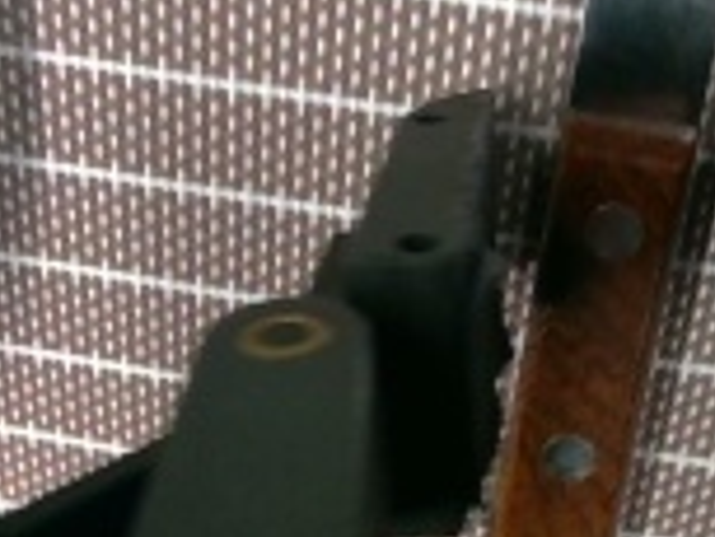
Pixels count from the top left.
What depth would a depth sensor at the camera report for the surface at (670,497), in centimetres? 12.2 cm
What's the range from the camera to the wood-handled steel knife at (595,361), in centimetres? 10.8 cm
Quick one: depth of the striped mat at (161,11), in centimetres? 11.0 cm
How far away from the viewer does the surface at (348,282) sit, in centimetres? 7.8 cm
